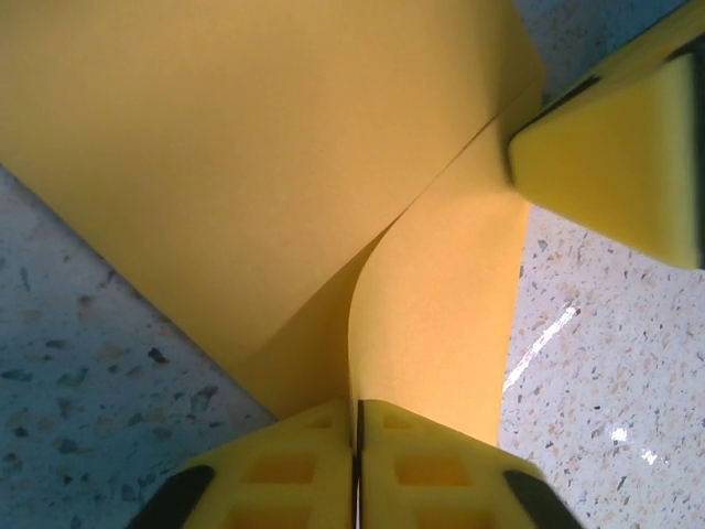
> Estimate the sideways and vertical offset of the orange-yellow paper sheet near (234, 148) from the gripper's line of sight.
1: 22 mm to the right, 57 mm down
2: 22 mm to the left, 57 mm up
3: 22 mm to the right, 57 mm up
4: 22 mm to the left, 57 mm down
2
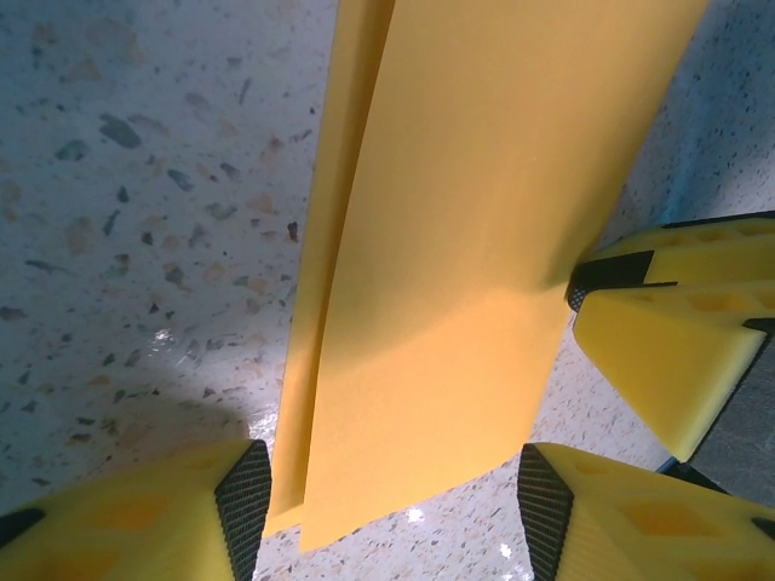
> Estimate the sideways and vertical offset of the orange-yellow paper sheet near (506, 115) from the gripper's line of sight.
1: 23 mm to the left, 61 mm up
2: 23 mm to the left, 61 mm down
3: 23 mm to the right, 61 mm down
4: 23 mm to the right, 61 mm up
4
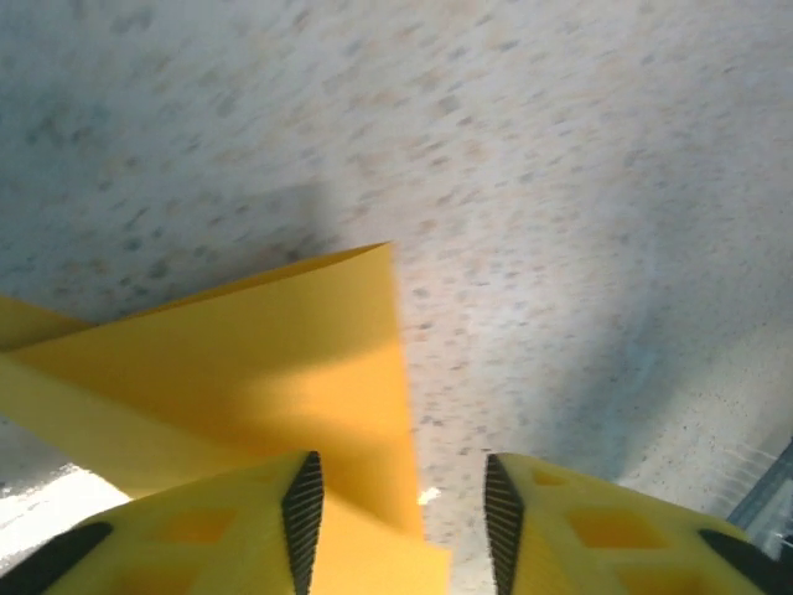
> Estimate the sideways and vertical offset of the orange-yellow paper near (276, 362) from the gripper's line of sight.
1: 29 mm to the right, 9 mm up
2: 29 mm to the left, 9 mm up
2
